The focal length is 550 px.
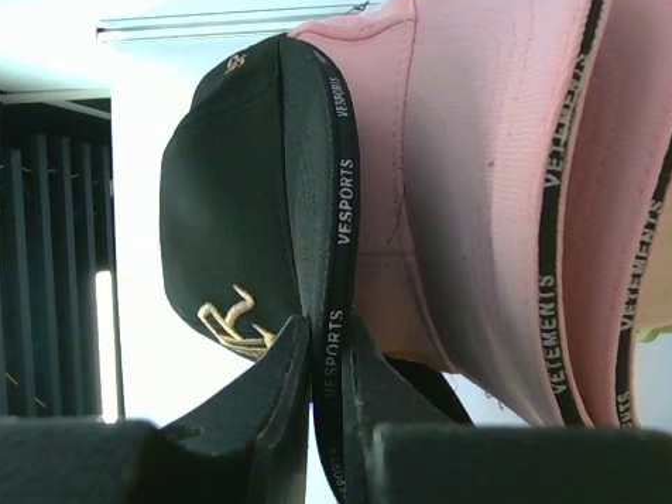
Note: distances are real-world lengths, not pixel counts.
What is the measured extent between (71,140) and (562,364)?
9.287ft

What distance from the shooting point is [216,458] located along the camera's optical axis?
0.044 meters

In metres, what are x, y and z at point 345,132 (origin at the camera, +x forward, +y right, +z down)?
(0.139, 0.002, -0.030)

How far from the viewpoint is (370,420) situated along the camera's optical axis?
0.079m

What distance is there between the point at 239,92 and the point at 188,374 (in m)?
0.858

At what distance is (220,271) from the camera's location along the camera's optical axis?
0.634 feet

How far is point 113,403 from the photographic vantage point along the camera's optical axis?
9.358ft

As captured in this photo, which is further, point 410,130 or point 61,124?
point 61,124

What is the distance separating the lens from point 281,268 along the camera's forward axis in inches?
6.91

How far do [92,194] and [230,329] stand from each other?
9.221ft

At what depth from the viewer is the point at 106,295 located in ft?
9.236

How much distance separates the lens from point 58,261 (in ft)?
8.418

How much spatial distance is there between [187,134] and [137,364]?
0.874m

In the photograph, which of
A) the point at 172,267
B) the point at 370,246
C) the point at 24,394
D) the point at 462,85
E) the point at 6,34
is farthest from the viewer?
the point at 24,394

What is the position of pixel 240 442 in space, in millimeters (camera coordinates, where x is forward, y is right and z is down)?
(68, -12, 24)

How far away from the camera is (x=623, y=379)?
0.138 metres

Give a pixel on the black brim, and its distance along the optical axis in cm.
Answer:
[318,175], 14.5 cm

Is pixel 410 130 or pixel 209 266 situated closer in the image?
pixel 410 130
